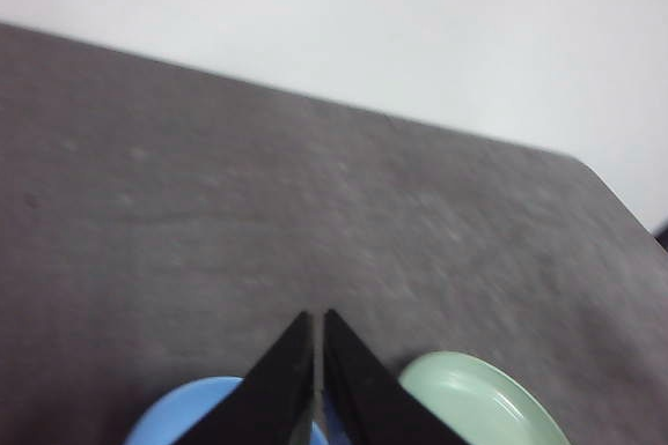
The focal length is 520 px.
> fingertips—the green plate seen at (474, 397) distance?
(1) 277 mm (2) 1038 mm (3) 431 mm (4) 668 mm
3
